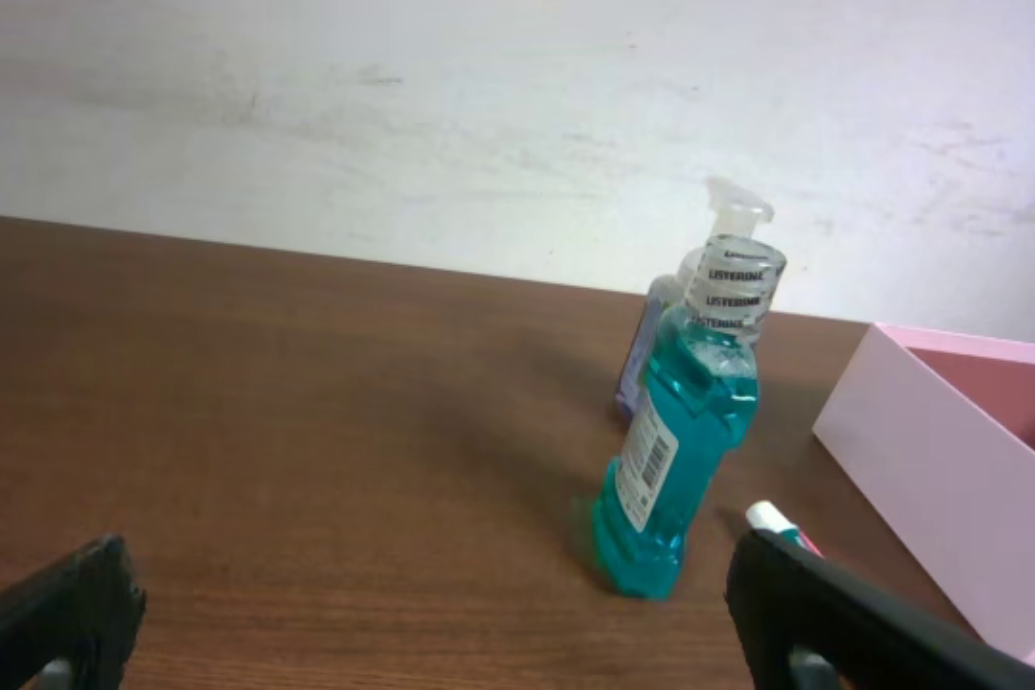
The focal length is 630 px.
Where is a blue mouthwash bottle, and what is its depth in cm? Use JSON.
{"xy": [681, 451], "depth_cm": 27.1}
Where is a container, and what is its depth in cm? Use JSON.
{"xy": [936, 478], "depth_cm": 35.5}
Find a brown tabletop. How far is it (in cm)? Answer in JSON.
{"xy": [209, 422], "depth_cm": 37.5}
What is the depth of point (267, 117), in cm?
56.0
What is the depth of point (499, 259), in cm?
62.8
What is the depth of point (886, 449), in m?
0.39
